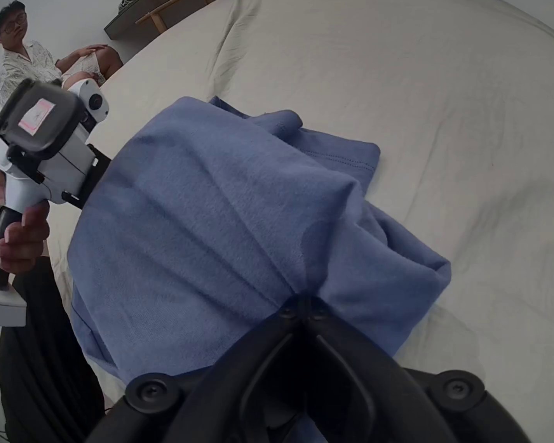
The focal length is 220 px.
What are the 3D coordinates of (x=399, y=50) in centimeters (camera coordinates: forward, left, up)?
(17.2, -13.3, 19.3)

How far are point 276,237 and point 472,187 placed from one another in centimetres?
13.0

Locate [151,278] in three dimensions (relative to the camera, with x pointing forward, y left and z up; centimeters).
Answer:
(13.6, 8.7, -4.0)

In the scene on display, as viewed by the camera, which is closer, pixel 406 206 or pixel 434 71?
pixel 406 206

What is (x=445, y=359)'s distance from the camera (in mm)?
83

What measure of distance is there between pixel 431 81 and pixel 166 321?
0.957 feet

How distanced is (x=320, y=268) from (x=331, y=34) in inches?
11.63

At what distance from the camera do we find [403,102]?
0.469ft

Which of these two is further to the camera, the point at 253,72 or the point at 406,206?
the point at 253,72

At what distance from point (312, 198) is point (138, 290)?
0.136 metres

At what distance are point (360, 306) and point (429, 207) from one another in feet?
0.239

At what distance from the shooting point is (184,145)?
0.141 meters

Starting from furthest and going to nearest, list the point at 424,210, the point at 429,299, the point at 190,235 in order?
the point at 190,235 → the point at 424,210 → the point at 429,299

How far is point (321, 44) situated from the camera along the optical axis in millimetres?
207

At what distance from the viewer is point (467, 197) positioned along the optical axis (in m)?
0.104

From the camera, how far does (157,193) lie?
141 mm

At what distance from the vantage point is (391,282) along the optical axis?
0.283ft

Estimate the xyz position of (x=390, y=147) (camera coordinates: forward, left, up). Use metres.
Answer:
(0.132, -0.077, 0.050)

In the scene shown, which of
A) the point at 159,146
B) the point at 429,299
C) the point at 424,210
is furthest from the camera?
the point at 159,146

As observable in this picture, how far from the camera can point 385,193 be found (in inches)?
4.80

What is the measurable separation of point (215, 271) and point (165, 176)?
0.076m

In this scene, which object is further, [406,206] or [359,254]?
[406,206]

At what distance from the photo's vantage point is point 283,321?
0.088 m
